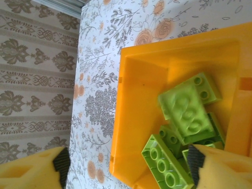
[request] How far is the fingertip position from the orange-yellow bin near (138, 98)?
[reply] Approximately 8.6 cm
